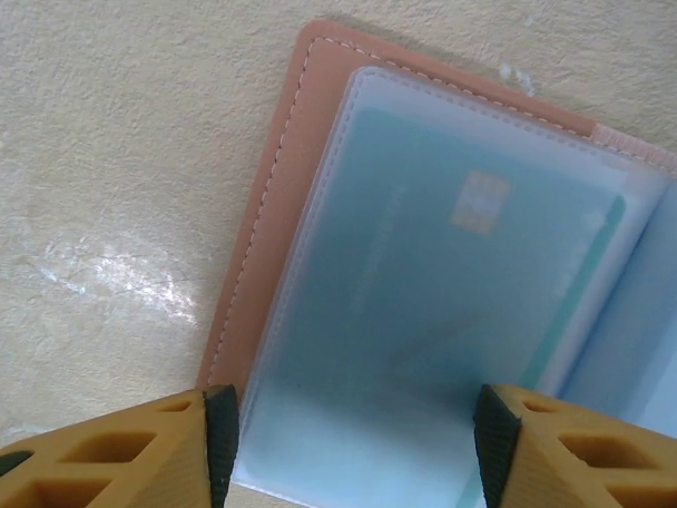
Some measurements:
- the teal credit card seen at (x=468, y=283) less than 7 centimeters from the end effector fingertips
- Yes
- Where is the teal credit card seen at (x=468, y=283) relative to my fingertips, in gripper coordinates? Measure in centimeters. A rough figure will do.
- Right by 2 centimeters, up by 3 centimeters, forward by 1 centimeter
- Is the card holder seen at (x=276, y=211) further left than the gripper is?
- Yes
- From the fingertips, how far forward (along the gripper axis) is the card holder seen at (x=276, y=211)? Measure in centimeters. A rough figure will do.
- 2 centimeters
